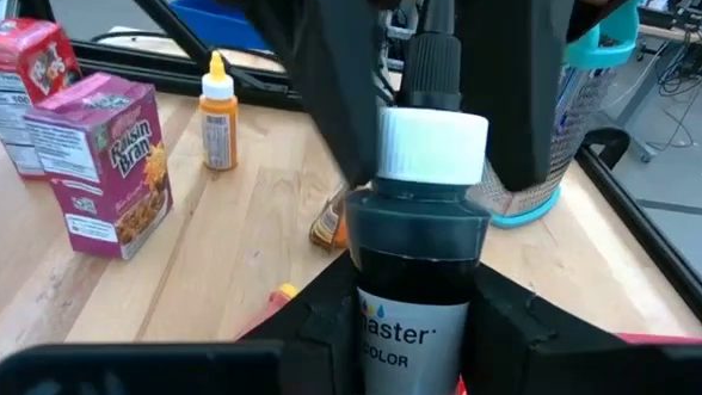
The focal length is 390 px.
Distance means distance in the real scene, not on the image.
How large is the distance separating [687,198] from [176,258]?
293.4 centimetres

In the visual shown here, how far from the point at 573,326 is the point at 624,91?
3.908 m

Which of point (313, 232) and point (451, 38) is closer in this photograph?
point (451, 38)

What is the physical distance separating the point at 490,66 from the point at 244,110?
0.451 metres

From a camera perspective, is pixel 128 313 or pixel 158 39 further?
pixel 158 39

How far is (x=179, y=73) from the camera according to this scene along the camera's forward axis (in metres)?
0.519

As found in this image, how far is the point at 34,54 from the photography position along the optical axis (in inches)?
11.86

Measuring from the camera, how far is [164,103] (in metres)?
0.491

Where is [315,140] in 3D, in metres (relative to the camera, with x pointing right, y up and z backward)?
(-0.044, 0.072, -0.488)

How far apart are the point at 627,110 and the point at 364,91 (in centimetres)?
338.6

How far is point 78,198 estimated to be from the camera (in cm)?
27.2

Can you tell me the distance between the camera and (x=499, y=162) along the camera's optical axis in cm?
9.9

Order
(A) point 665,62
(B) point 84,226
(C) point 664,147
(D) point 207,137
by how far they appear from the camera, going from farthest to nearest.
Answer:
1. (C) point 664,147
2. (A) point 665,62
3. (D) point 207,137
4. (B) point 84,226

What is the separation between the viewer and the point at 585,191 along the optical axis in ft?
1.664

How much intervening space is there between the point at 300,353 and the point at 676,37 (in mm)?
2855

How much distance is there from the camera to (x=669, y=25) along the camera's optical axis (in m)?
2.054

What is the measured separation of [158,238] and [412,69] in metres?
0.314

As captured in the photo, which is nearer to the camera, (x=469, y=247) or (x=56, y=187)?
(x=469, y=247)

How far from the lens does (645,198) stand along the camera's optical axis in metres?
2.180

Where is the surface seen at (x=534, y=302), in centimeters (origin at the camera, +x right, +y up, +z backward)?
(3.4, -1.9, -7.0)

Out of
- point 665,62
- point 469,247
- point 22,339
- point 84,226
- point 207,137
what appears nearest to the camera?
point 469,247

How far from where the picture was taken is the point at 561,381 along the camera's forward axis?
0.050 metres

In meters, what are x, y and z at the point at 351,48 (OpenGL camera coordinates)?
(0.000, 0.029, -0.076)
